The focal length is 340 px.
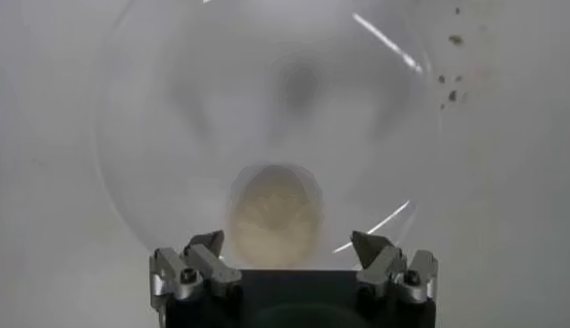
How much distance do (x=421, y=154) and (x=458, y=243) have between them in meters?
0.100

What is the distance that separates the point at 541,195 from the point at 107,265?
1.447ft

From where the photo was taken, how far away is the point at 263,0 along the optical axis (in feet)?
1.019

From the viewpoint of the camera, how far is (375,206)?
34.0cm

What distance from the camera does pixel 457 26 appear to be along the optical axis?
1.114 ft

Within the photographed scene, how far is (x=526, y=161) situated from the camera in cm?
35.3

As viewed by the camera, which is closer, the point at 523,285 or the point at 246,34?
the point at 246,34

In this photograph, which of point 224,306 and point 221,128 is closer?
point 224,306

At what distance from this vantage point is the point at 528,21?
34.5 centimetres

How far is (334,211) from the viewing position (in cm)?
33.6

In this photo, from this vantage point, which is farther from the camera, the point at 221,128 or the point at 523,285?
the point at 523,285

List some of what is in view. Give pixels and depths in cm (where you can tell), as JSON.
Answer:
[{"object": "plate", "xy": [198, 123], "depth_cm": 31.7}, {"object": "cream-white bun", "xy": [274, 216]}]

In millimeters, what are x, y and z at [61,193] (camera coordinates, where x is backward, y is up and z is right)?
(-309, -28, -211)

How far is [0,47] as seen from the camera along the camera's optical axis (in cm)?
29.8

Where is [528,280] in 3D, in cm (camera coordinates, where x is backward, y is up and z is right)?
(-36.1, -12.1, 25.3)

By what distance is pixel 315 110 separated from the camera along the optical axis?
0.329 metres

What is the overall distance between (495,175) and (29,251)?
46.2cm

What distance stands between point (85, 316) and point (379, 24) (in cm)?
39.6
